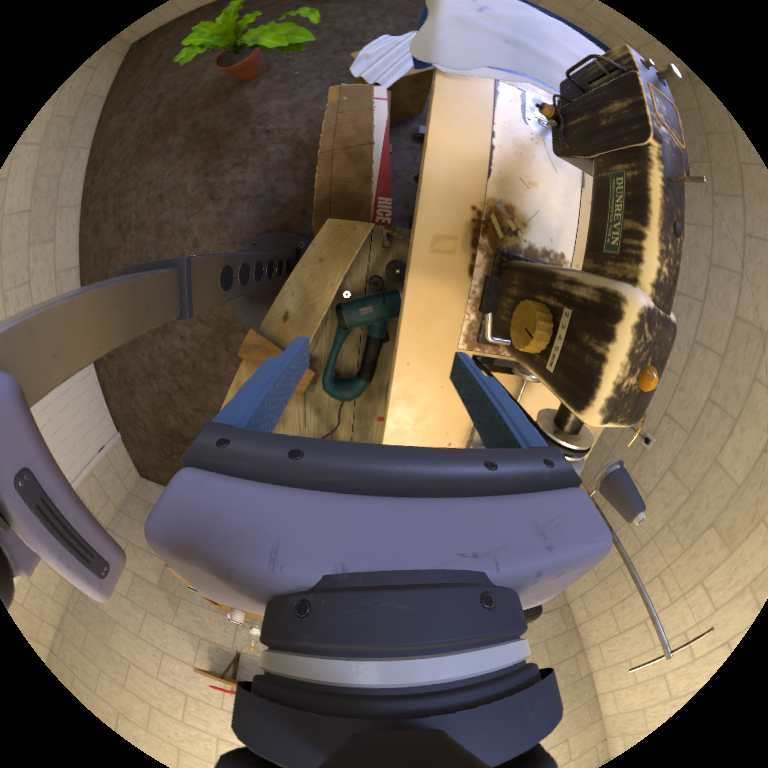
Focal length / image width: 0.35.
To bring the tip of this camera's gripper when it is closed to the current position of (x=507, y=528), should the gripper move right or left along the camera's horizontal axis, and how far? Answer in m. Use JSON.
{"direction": "right", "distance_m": 0.032}

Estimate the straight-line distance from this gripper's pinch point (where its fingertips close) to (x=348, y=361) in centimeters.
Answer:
46.5

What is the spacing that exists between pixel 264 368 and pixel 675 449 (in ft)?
5.961

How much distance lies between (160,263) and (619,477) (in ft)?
3.033

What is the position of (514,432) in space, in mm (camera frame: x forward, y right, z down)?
(112, 61, 23)

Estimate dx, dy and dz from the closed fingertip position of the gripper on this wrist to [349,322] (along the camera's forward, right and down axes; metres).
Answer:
(0.345, -0.072, -0.110)

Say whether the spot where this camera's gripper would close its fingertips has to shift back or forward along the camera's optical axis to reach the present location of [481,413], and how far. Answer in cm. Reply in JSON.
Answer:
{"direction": "back", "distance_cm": 5.9}

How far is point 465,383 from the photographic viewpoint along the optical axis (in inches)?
6.95

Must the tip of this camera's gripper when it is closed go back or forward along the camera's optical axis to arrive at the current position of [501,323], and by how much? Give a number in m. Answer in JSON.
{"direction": "forward", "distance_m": 0.119}

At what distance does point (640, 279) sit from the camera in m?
0.122

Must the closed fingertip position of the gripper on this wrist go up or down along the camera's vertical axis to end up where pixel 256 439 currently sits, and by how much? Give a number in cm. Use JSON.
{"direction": "down", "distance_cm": 3.8}

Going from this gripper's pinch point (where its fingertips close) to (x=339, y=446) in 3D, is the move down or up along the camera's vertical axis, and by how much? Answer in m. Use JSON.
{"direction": "down", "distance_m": 0.039}

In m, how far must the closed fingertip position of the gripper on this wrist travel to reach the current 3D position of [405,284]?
0.204

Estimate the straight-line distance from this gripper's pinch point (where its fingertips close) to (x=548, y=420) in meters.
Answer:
0.199

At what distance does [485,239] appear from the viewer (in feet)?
1.053

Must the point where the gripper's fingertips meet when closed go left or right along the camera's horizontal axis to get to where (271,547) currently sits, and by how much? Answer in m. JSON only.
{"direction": "left", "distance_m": 0.021}

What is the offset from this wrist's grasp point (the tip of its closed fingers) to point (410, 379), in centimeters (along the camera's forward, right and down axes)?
(21.4, 4.4, 1.4)

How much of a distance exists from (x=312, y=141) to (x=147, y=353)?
57.50 inches

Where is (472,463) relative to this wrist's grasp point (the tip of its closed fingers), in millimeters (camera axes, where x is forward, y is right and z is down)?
(-132, 29, 45)

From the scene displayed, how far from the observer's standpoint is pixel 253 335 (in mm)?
577
